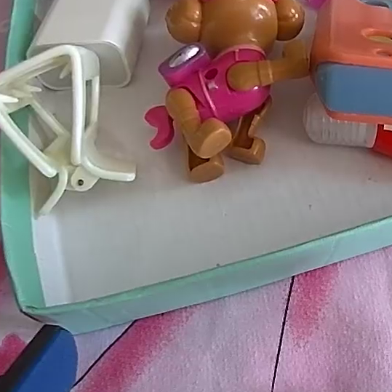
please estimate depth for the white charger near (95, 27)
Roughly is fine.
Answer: 16 centimetres
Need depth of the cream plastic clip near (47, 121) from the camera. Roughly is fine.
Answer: 16 centimetres
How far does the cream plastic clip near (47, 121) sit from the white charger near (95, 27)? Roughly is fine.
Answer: 4 centimetres
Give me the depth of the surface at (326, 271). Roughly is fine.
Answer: 13 centimetres
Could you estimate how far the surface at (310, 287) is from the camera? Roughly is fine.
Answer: 13 centimetres
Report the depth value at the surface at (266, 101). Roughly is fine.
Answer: 15 centimetres
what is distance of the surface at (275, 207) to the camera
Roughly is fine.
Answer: 14 centimetres
